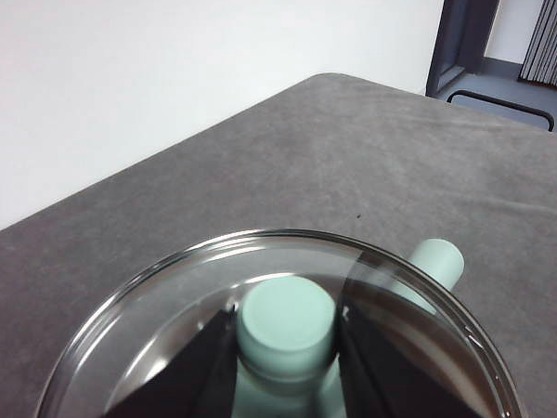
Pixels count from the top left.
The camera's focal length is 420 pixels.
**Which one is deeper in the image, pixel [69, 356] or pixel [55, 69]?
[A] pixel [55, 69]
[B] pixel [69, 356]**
[A] pixel [55, 69]

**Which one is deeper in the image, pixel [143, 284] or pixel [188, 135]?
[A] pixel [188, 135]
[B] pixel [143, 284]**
[A] pixel [188, 135]

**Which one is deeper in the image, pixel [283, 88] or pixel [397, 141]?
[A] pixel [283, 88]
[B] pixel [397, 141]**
[A] pixel [283, 88]

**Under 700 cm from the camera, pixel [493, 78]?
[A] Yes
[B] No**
[A] Yes

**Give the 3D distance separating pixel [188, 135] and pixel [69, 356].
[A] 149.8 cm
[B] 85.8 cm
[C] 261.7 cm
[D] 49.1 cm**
[D] 49.1 cm

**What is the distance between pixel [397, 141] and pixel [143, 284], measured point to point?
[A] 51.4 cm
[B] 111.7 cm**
[A] 51.4 cm

